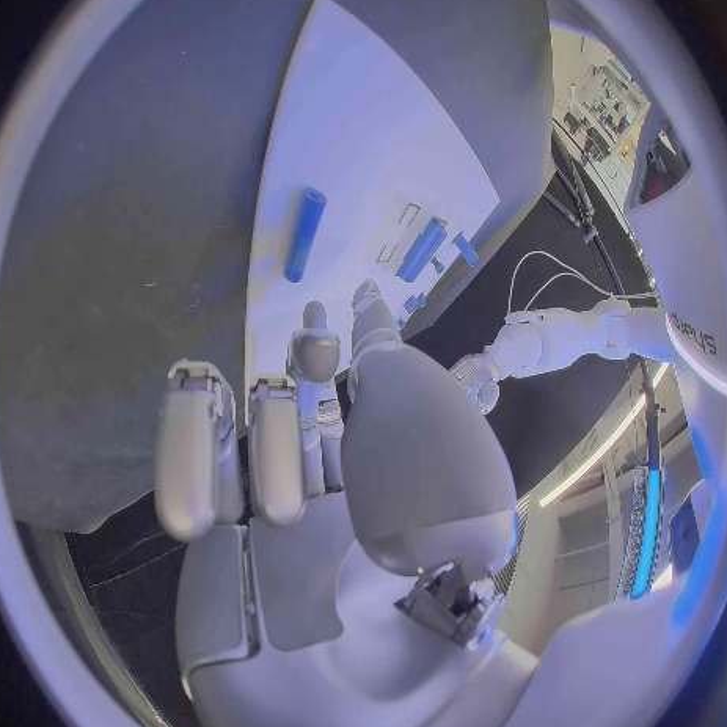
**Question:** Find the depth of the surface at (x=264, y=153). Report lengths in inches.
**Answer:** 3.0

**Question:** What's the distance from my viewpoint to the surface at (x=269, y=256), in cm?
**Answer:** 12.2

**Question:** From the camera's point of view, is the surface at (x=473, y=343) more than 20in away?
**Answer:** yes

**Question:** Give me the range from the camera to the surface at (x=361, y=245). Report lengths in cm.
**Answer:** 17.6

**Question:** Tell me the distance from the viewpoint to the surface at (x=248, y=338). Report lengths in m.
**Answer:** 0.167

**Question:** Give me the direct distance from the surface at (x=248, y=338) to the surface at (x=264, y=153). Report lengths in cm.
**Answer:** 12.3

